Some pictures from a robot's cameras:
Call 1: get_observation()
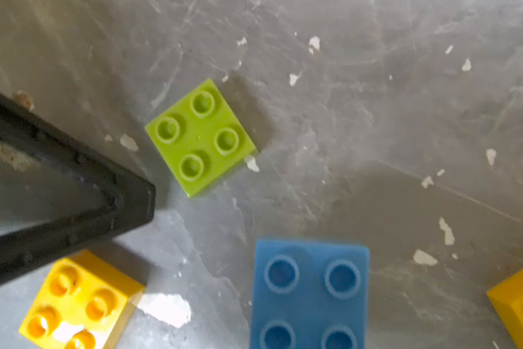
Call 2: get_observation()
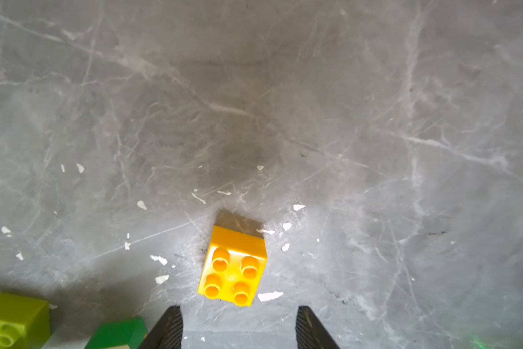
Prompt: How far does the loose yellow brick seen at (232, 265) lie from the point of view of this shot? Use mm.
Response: 124

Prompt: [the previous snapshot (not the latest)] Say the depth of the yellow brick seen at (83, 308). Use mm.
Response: 146

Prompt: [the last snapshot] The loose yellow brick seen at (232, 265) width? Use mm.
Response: 31

